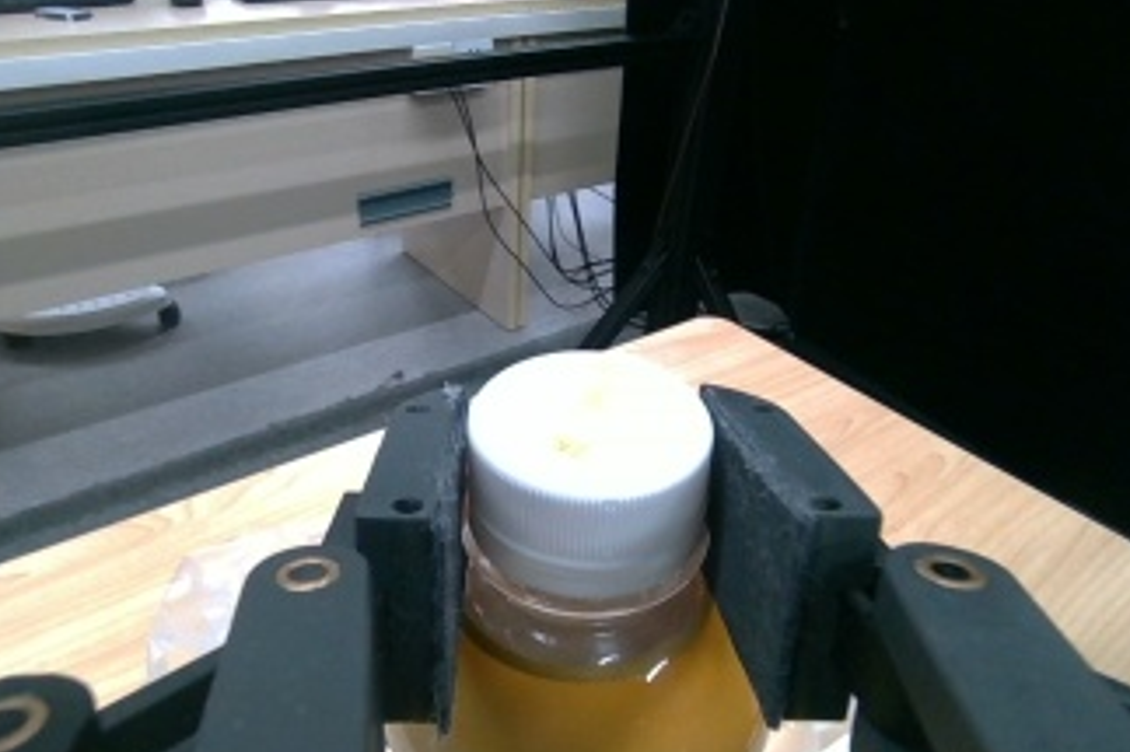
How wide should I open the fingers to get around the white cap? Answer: 27 millimeters.
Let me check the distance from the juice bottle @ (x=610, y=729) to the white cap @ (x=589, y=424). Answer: 36 millimeters.
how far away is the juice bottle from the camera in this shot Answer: 89 millimeters.
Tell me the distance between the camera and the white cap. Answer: 93 millimeters.
